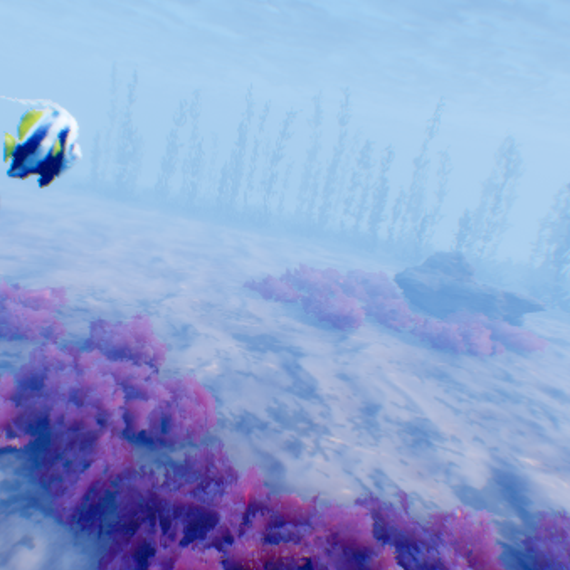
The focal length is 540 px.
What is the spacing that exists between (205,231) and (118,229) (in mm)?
5625

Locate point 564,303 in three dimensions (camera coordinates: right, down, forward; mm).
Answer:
(11090, 839, 22974)

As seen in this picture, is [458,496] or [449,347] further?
[449,347]

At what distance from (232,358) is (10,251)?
808 cm

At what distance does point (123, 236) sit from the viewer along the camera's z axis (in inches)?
776

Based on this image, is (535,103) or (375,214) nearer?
(375,214)

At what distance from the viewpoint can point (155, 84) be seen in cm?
7970

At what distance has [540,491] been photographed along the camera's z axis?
275 inches

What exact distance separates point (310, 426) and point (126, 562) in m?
3.85

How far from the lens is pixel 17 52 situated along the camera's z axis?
234ft

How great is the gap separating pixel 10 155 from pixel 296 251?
22.0 meters

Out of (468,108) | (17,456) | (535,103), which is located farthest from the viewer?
(468,108)

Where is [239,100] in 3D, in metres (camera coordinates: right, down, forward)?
(-7.14, -26.93, 80.23)

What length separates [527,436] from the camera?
8.72m

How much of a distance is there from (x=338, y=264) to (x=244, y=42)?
27741 millimetres

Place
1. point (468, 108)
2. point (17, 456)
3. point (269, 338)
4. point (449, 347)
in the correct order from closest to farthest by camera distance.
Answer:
1. point (17, 456)
2. point (269, 338)
3. point (449, 347)
4. point (468, 108)

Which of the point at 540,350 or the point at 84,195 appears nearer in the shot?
the point at 540,350

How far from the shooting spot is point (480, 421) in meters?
8.92

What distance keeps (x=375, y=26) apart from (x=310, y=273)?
23.3 m

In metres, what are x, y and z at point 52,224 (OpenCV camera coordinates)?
(-8.61, -2.19, 19.16)

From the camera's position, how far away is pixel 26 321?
819 cm

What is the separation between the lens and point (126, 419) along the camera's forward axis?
19.4ft

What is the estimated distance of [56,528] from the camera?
4.29 metres
